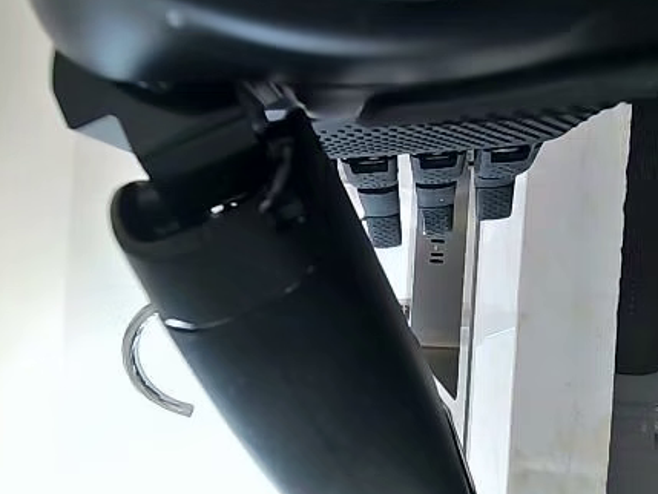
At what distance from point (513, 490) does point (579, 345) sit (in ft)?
0.292

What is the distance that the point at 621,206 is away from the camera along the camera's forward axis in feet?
0.812

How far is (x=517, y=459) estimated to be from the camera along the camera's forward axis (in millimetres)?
244

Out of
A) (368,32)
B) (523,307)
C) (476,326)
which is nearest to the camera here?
(368,32)

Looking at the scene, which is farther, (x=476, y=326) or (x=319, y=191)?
(x=476, y=326)

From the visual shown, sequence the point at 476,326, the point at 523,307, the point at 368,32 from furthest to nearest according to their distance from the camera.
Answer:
the point at 476,326
the point at 523,307
the point at 368,32

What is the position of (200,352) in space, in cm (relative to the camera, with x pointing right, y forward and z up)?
(-1.5, 5.6, -1.3)

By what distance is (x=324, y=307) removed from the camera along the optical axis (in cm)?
5.5

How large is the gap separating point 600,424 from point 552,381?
36 millimetres

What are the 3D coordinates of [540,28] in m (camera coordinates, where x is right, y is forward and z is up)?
(0.022, 0.048, 0.023)

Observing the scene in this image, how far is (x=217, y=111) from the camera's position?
2.11 inches

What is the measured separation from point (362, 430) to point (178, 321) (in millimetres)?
26

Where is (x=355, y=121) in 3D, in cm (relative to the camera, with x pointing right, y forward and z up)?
(0.4, 7.1, 1.9)

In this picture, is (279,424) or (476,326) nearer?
(279,424)

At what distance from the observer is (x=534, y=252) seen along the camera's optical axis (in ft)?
0.810

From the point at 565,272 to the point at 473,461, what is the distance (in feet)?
0.499

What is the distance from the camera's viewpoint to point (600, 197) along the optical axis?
24.4 cm

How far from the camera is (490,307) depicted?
293 millimetres

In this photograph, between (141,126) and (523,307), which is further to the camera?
(523,307)

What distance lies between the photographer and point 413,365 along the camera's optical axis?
6.1 centimetres

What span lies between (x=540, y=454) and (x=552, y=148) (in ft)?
0.561

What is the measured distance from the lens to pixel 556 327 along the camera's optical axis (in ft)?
0.799
